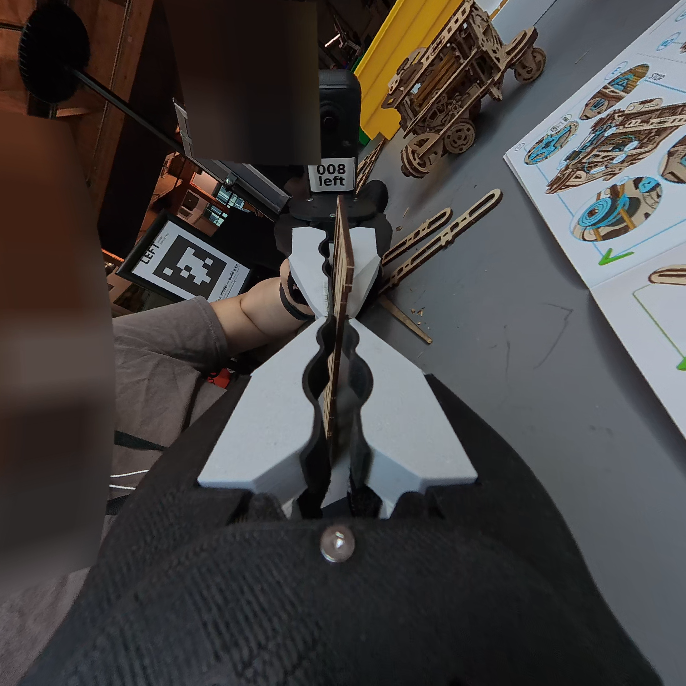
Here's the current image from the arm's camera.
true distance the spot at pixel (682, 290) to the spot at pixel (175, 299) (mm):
930
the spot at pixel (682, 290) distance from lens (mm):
94
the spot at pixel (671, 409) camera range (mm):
83
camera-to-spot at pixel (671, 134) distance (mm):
119
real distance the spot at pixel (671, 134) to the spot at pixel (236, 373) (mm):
559
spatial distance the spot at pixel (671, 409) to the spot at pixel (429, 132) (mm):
286
